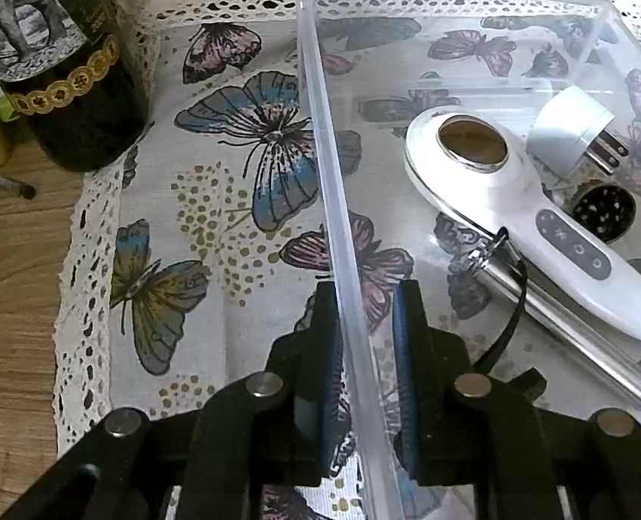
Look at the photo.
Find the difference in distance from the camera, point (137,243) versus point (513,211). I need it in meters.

0.028

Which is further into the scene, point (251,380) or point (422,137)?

point (422,137)

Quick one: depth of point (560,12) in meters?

0.179

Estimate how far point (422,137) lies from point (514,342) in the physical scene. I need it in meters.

0.093

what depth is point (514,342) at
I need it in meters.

0.177

